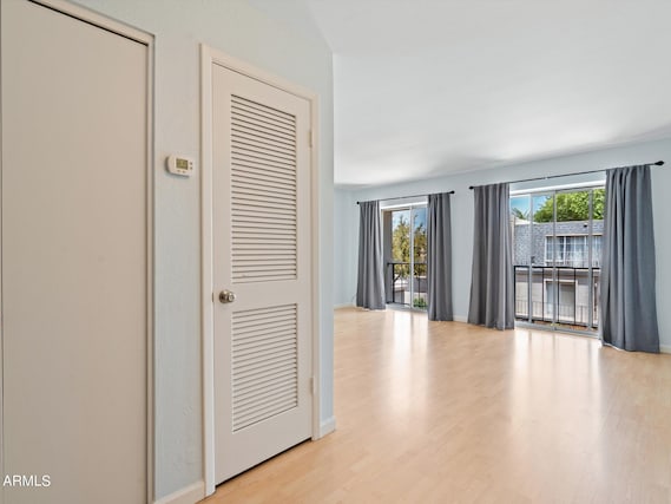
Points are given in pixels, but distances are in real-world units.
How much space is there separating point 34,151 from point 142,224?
423mm

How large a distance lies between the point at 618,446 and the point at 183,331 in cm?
252

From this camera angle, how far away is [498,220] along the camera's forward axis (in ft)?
18.0

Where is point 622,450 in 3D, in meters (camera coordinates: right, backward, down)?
(1.65, -2.11, 1.14)

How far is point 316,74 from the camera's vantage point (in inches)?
91.3

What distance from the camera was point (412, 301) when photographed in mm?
7064

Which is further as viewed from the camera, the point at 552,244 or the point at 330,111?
the point at 552,244

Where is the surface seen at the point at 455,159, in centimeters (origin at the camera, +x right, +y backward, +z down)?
(170, -522, -130)

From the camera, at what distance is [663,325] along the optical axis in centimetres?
415

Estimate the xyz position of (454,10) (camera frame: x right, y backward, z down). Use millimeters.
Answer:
(655, -2028, -1326)

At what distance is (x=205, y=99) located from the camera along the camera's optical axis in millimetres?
1752

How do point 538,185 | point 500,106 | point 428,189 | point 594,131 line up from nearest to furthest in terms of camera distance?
1. point 500,106
2. point 594,131
3. point 538,185
4. point 428,189

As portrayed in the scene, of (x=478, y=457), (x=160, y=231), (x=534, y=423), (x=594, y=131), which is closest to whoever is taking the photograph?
(x=160, y=231)

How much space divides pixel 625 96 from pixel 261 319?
11.2 ft

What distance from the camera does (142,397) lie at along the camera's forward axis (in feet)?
5.17

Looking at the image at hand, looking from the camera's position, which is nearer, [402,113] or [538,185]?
[402,113]

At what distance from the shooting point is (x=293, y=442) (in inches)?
84.2

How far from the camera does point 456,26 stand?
2168 millimetres

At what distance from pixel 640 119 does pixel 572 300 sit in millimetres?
2596

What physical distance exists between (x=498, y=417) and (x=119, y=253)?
8.29 ft

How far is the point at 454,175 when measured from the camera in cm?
614

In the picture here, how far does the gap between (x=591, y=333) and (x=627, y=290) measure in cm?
94

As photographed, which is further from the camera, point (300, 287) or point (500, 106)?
point (500, 106)
